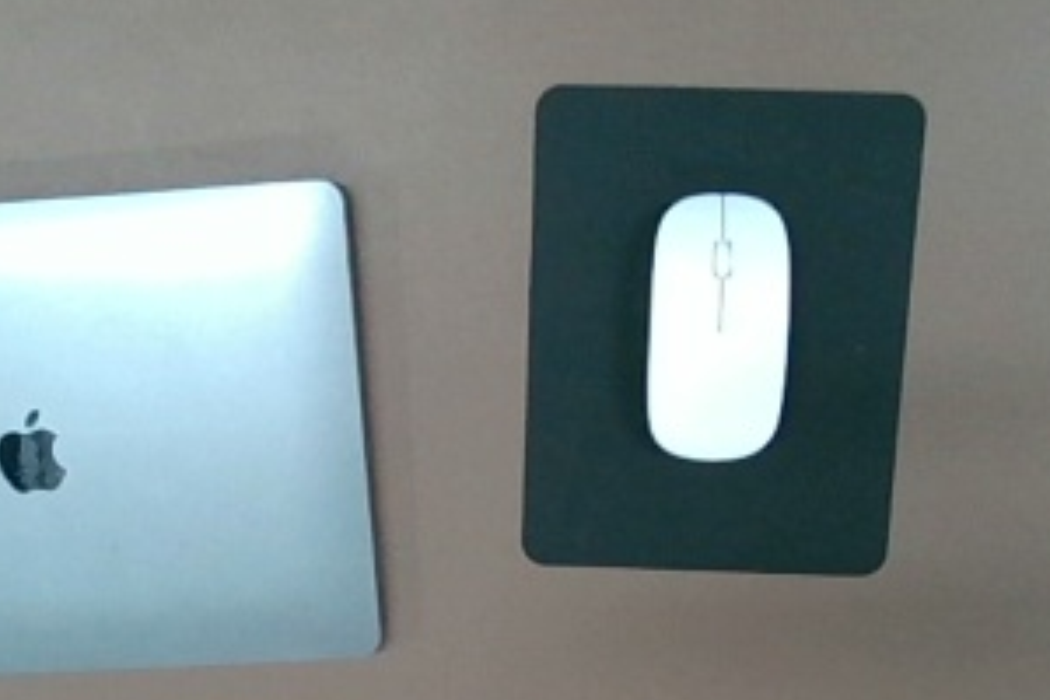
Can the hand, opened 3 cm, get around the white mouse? No.
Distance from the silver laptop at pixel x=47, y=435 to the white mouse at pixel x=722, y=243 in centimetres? Approx. 30.8 cm.
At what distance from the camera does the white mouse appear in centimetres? Approx. 56.7 cm.
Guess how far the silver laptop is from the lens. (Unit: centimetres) Approx. 60.7 cm.
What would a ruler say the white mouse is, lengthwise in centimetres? Approx. 11.2 cm.
